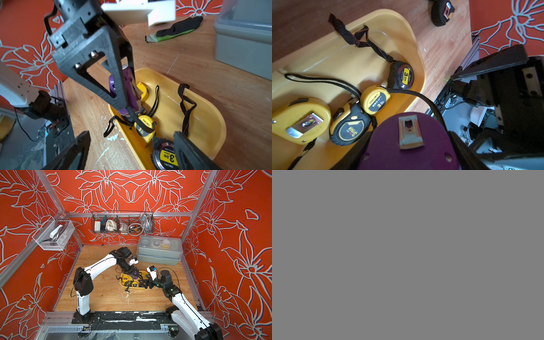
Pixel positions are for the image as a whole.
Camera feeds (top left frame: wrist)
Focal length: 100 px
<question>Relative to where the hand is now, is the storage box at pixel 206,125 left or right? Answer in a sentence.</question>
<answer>To grasp the storage box at pixel 206,125, the jaws have to slide right.</answer>
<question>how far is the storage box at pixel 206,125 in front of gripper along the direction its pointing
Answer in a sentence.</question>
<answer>Along the gripper's pointing direction, the storage box at pixel 206,125 lies ahead of the fingertips by 8.8 centimetres.</answer>
